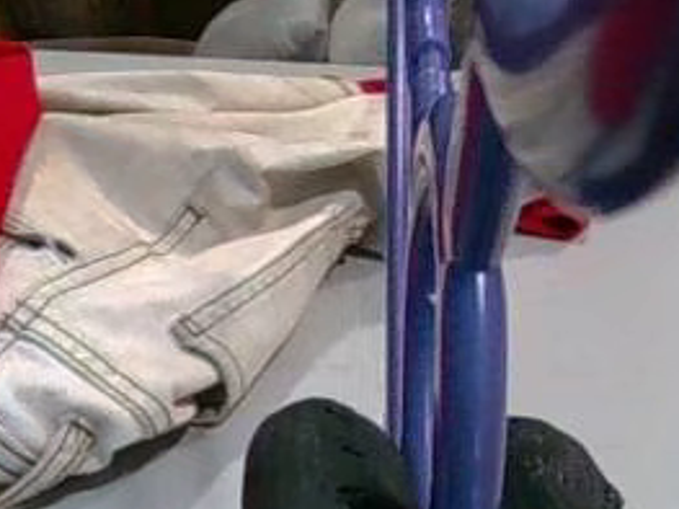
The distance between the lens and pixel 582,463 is 0.079 m.
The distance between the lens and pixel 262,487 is 0.074 m.
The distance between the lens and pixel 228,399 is 0.335 m.
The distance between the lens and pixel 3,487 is 0.285 m.
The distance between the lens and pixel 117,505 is 0.302 m.
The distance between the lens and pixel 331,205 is 0.428 m.
